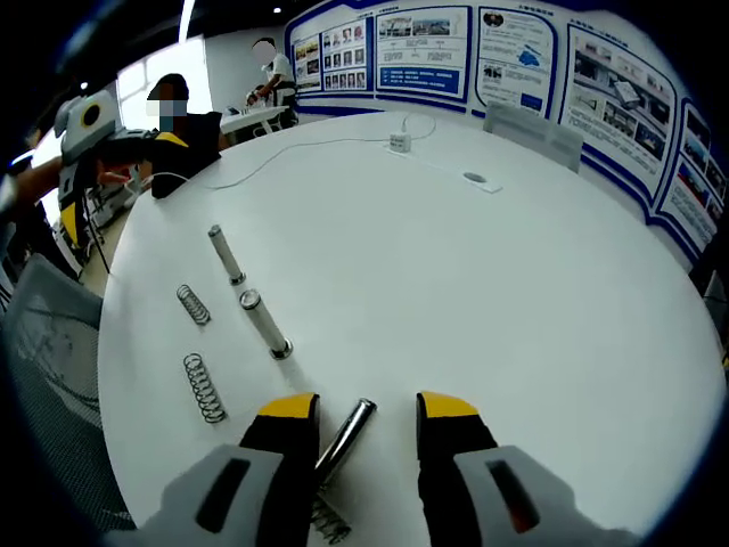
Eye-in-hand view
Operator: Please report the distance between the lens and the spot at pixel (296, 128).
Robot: 683 mm, roughly.
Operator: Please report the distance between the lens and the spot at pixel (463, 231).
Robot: 245 mm, roughly.
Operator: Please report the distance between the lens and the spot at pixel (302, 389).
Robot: 136 mm, roughly.
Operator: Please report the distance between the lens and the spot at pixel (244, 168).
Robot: 421 mm, roughly.
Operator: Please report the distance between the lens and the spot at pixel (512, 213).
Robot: 281 mm, roughly.
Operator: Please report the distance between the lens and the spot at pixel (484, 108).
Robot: 1492 mm, roughly.
